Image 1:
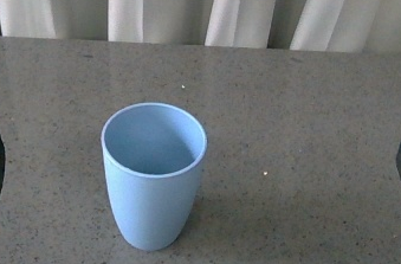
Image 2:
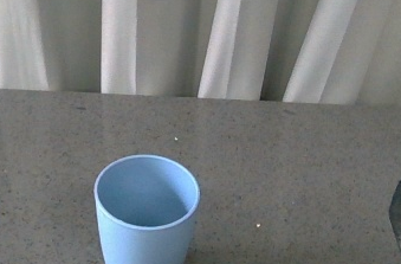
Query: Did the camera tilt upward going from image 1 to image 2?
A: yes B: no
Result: A: yes
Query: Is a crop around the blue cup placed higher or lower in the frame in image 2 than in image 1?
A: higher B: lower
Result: B: lower
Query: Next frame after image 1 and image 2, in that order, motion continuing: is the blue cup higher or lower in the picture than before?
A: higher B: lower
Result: B: lower
